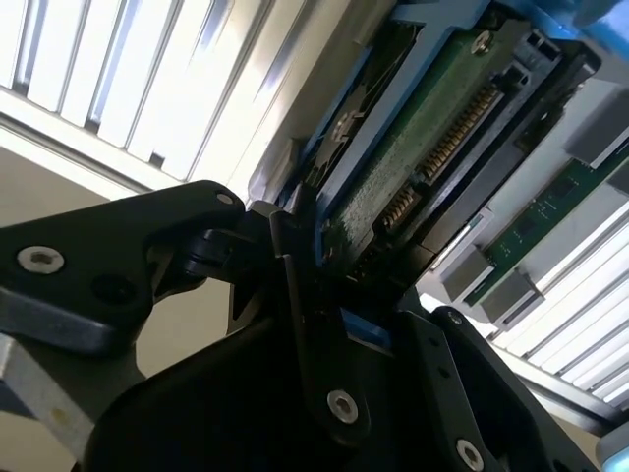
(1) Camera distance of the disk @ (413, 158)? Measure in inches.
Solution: about 4 in
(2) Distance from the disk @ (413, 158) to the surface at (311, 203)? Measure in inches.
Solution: about 2 in
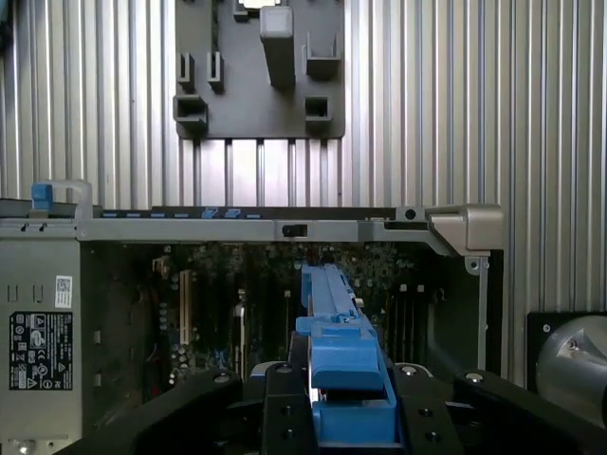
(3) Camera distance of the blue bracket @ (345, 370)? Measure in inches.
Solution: about 4 in
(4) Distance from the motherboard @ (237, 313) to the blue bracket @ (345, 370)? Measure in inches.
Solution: about 12 in
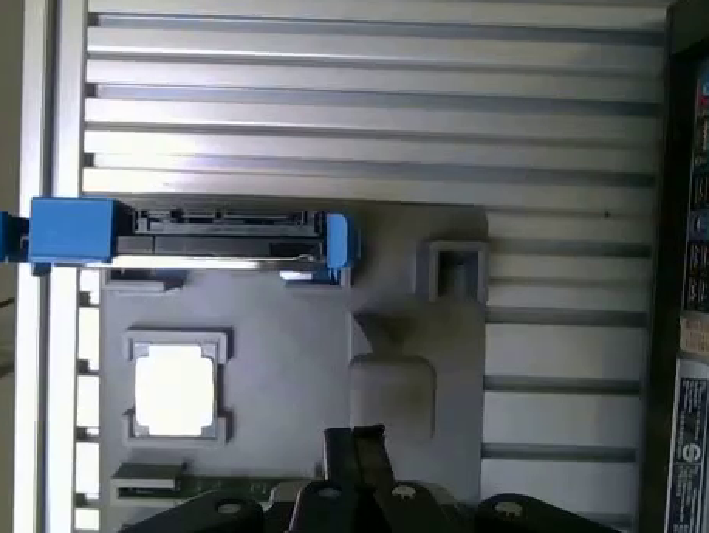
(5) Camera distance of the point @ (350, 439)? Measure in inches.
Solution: about 6 in
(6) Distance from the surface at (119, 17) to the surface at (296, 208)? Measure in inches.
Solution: about 6 in
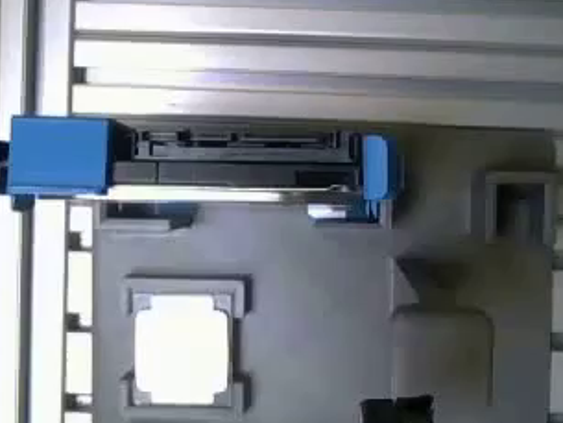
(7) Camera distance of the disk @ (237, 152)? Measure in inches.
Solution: about 8 in
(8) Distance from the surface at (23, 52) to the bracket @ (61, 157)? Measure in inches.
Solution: about 8 in
